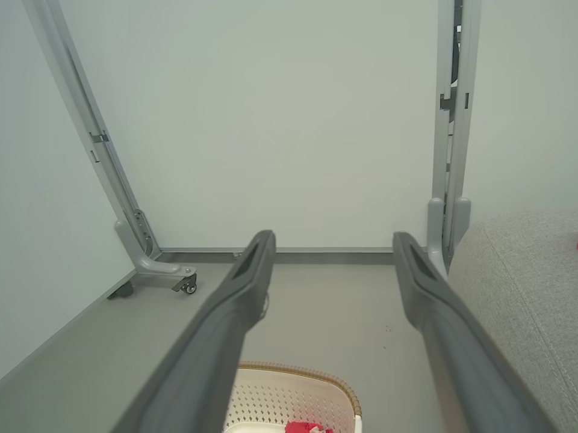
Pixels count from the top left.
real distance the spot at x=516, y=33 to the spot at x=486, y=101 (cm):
14
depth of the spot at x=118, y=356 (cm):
83
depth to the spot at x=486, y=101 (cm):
66
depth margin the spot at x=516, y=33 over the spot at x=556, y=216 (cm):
20
